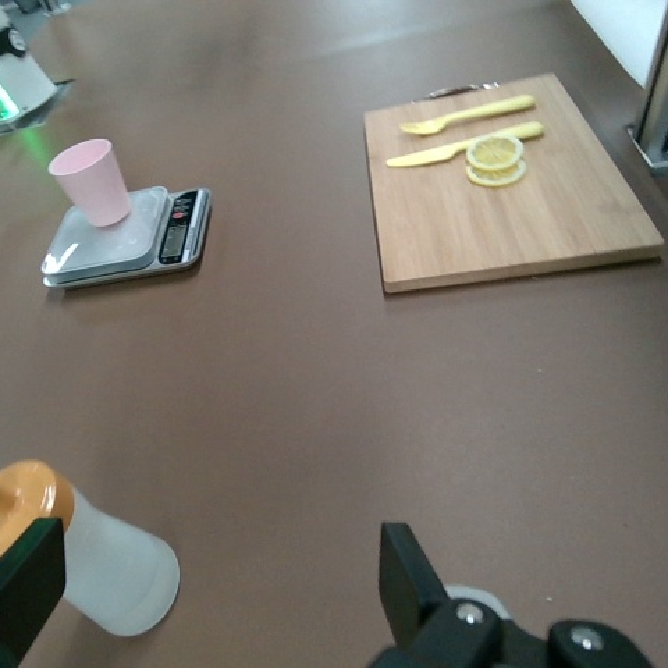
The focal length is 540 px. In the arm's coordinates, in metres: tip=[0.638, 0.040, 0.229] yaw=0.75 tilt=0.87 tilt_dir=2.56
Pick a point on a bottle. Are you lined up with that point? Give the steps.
Bottle: pixel (121, 567)
Where the gripper would land if lowered straight down: (344, 666)
Offset right in the picture ~ -0.124 m
Offset up in the picture ~ 0.050 m
Picture right, in the arm's axes = (cos(yaw), sin(yaw)) = (cos(0.75), sin(0.75)) = (0.732, 0.682)
Picture up, in the arm's axes = (-sin(yaw), cos(yaw)) = (-0.682, 0.732)
Move = offset right * picture right + offset up * picture up = -0.124 * (0.732, 0.682) + 0.050 * (-0.682, 0.732) = (-0.125, -0.048) m
Goal = tip + move = (0.638, 0.040) + (-0.125, -0.048) = (0.513, -0.008) m
Distance to move = sqrt((-0.125)**2 + (-0.048)**2) = 0.134 m
Lined up (within 0.02 m)? 0.134 >= 0.02, so no
